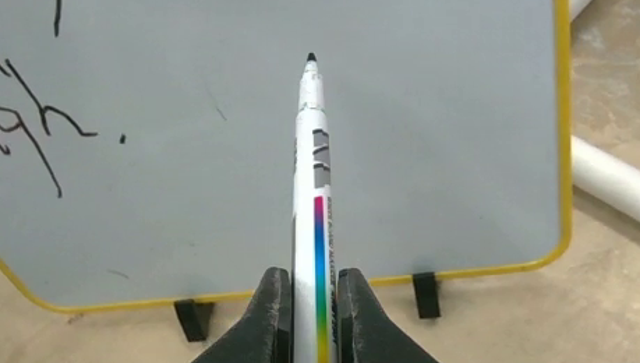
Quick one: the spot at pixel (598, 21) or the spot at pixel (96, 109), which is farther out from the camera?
It's the spot at pixel (598, 21).
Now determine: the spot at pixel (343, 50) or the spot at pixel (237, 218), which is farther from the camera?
That would be the spot at pixel (237, 218).
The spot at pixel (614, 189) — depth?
Estimated at 341 millimeters.
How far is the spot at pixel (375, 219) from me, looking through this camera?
Estimated at 326 millimeters.
